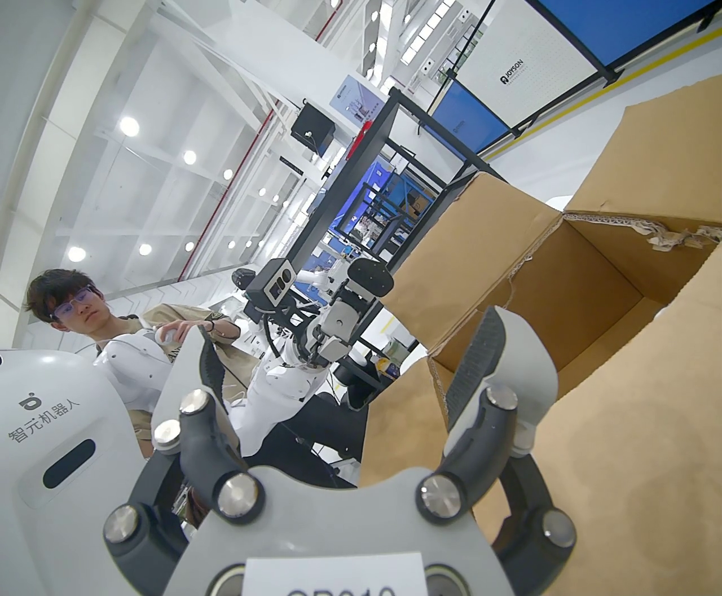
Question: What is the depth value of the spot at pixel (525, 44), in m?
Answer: The camera is 2.114 metres from the spot at pixel (525, 44).

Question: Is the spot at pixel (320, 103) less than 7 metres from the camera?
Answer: Yes

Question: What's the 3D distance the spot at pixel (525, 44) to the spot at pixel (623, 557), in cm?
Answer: roughly 340.9 centimetres

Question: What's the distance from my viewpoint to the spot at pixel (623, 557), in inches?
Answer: Somewhere near 4.1 inches.

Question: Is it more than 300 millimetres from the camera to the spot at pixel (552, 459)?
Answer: No

